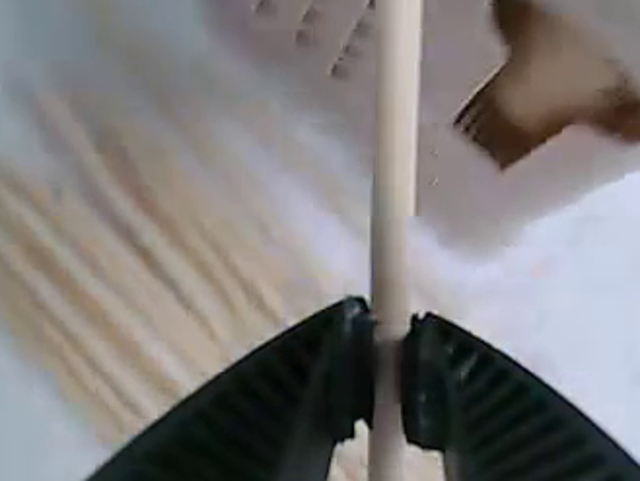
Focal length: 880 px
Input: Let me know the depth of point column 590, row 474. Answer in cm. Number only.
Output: 9.4
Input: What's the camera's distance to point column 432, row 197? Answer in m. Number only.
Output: 0.302
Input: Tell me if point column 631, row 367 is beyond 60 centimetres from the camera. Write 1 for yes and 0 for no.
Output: 0
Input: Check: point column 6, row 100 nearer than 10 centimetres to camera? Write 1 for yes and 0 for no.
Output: 0
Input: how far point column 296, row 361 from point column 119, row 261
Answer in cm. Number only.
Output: 17.3
